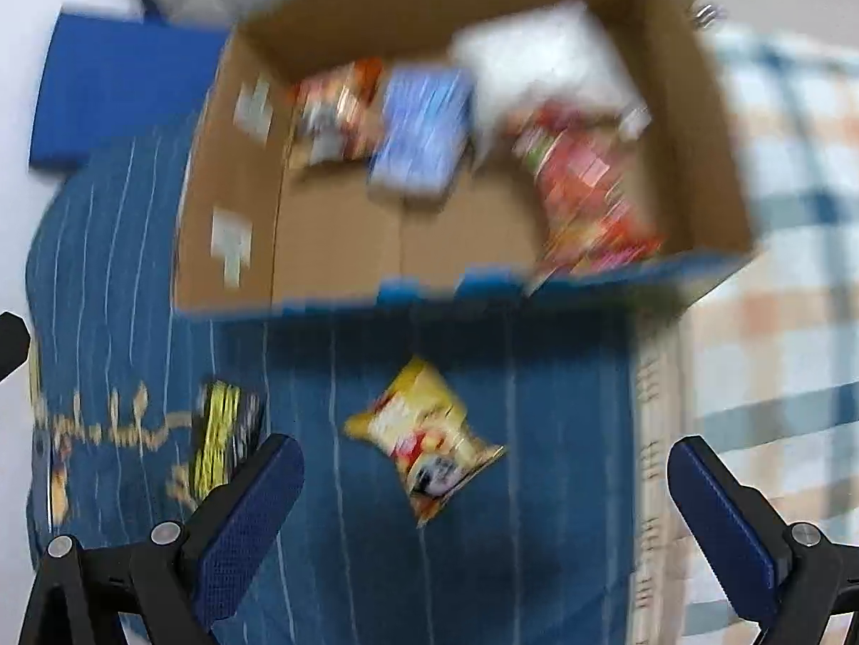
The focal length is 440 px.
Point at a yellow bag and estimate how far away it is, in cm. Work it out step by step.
Position in the image: (424, 442)
Edge pixels: (382, 394), (461, 487)
Size in pixels = sqrt((461 - 382)^2 + (487 - 394)^2) = 122 px
Physical size: about 8.3 cm
Distance = focal length * physical size / size in pixels = 440 * 8.3 / 122 = 29.9 cm
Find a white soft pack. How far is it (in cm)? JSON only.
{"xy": [545, 50], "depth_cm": 25.7}
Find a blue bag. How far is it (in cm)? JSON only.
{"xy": [424, 128], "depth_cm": 28.7}
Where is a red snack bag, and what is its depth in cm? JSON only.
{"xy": [588, 185], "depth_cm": 25.9}
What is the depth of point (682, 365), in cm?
26.8
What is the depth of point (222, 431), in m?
0.317
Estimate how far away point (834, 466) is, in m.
0.233
